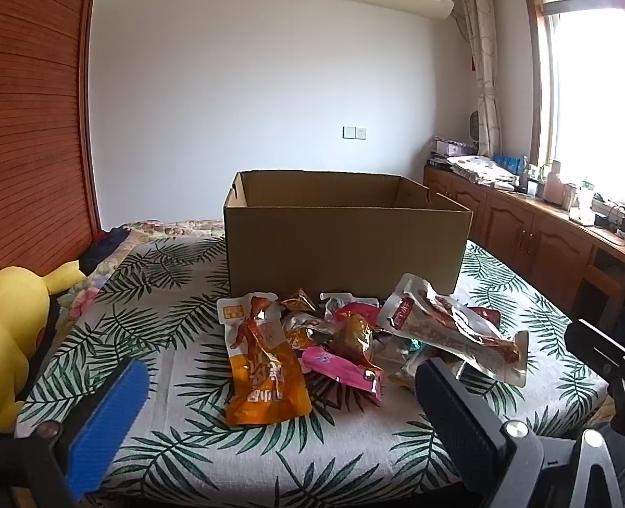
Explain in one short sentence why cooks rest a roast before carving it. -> Resting lets the meat hold on to more of its juices when it is cut.
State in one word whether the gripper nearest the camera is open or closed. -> Open
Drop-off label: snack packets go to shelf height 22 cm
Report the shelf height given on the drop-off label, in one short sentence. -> The label gives a shelf height of 22 cm.
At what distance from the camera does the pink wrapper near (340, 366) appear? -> 253 mm
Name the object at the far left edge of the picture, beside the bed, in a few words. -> A yellow plush toy
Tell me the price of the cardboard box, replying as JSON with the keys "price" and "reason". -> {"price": null, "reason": "The photo doesn't show what the box cost, so I can't tell."}
